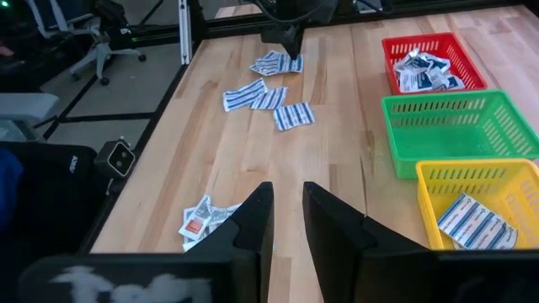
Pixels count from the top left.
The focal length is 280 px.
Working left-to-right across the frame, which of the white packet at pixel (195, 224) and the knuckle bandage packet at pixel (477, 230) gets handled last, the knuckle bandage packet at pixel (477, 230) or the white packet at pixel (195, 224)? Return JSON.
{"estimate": "the knuckle bandage packet"}
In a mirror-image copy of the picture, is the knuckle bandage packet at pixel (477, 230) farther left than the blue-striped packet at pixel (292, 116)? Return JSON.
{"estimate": "yes"}
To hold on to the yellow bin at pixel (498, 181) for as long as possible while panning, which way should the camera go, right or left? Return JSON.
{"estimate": "right"}
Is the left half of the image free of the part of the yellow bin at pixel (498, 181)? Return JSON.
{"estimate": "yes"}
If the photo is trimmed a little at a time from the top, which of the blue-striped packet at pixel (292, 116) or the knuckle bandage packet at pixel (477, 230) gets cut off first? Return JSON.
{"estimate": "the blue-striped packet"}
